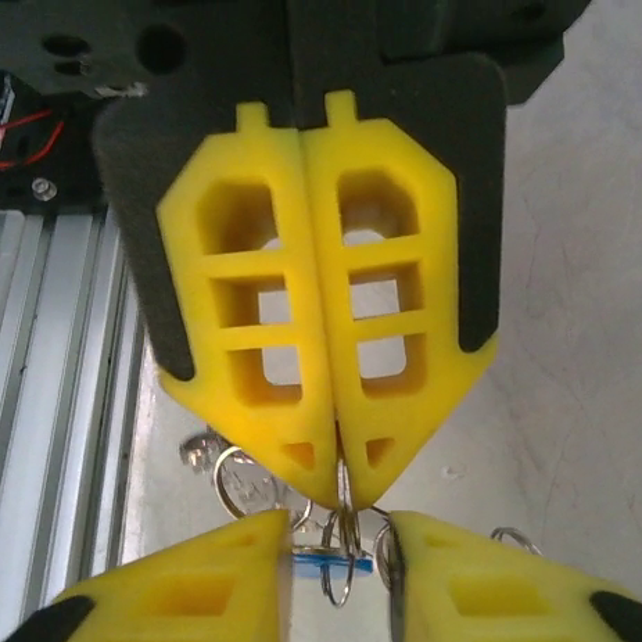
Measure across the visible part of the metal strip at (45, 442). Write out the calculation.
Physical size ~ 2.8 cm
Endpoints: (11, 435), (64, 446)
Apparent size = sqrt((64 - 11)**2 + (446 - 435)**2) = 54 px
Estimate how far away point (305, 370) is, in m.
0.083
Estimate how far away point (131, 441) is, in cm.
28.1
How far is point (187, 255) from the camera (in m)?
0.077
